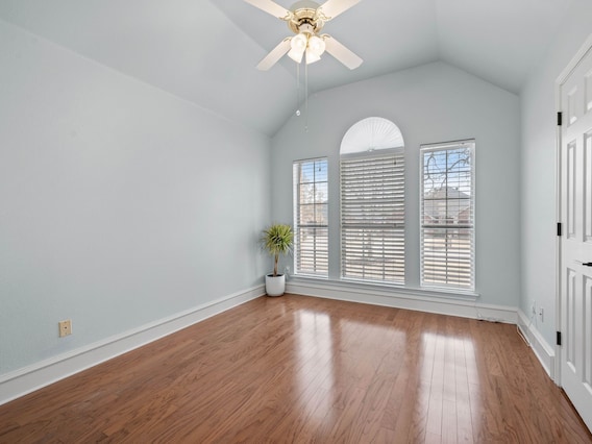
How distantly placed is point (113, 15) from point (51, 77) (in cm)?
71

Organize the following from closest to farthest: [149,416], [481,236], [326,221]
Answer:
[149,416]
[481,236]
[326,221]

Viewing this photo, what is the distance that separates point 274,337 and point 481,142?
11.1 ft

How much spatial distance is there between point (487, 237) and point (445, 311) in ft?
3.55

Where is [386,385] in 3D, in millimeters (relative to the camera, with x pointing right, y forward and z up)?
(695, 2134, -1248)

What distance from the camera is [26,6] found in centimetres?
210

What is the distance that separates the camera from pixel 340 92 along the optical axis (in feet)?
14.3

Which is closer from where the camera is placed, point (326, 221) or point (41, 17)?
point (41, 17)

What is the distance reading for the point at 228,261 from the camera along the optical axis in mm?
4163

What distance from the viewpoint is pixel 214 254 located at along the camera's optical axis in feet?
12.9

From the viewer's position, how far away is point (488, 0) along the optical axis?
7.14 ft

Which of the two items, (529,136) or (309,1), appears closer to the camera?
(309,1)

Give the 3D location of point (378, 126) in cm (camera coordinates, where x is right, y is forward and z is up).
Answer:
(124, 414, 142)

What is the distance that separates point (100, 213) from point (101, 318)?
969mm

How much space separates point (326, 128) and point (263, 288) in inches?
111

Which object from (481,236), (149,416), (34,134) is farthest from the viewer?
(481,236)

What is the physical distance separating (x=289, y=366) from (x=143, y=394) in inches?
44.0

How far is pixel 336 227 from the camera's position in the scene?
4467mm

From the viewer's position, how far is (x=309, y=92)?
15.0 feet

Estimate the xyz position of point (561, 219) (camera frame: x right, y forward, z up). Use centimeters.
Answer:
(199, 202, 2)

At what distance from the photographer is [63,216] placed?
2.44m

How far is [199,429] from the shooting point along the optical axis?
1.75 meters

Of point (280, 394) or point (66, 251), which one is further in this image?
point (66, 251)
